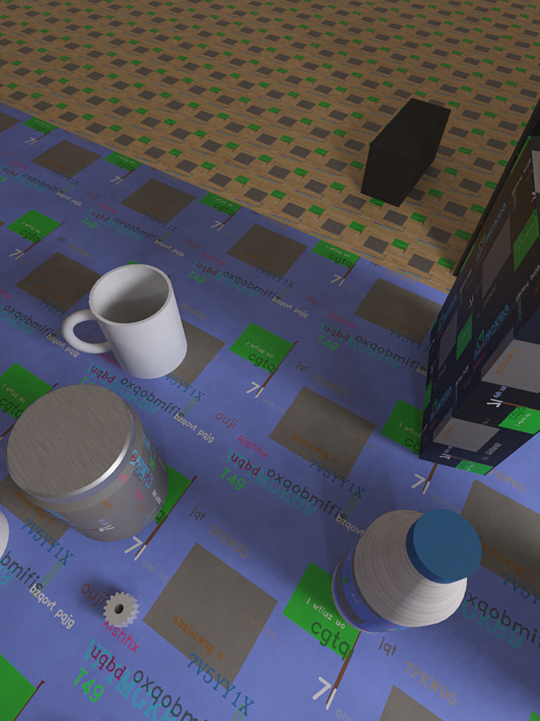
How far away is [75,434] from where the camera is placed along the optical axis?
29.7 cm

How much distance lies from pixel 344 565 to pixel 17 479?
0.722ft

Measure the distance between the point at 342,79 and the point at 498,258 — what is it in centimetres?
251.7

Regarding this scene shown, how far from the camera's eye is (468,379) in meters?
0.321

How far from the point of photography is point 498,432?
1.117ft

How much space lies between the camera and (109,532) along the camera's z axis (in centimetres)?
34.4

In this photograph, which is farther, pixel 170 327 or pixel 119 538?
pixel 170 327

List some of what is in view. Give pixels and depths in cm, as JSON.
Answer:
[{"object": "jar", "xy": [88, 462], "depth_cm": 28.6}, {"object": "mug", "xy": [131, 303], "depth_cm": 46.4}]

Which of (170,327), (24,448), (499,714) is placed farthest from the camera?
(170,327)

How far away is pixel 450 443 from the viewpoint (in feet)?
1.230

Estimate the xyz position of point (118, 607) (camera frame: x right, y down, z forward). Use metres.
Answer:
(-0.116, 0.190, 0.341)

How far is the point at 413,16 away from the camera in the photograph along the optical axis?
2.818 meters

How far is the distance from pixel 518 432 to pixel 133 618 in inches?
12.78

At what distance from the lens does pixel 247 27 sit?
271.7 cm

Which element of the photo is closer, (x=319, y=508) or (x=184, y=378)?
(x=319, y=508)

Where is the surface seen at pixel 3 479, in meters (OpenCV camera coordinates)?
(-0.241, 0.108, 0.403)

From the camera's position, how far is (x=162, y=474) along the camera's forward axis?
0.374 m

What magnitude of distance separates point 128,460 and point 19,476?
2.59 inches
